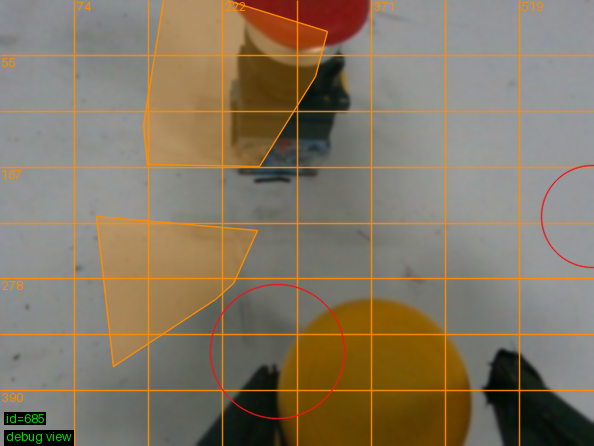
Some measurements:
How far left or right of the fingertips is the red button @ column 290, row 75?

1.9cm left

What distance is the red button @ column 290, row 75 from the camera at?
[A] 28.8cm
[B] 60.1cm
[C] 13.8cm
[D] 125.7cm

C

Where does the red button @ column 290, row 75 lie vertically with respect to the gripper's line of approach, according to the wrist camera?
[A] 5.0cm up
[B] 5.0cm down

A

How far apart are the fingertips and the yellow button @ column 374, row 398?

1.5cm

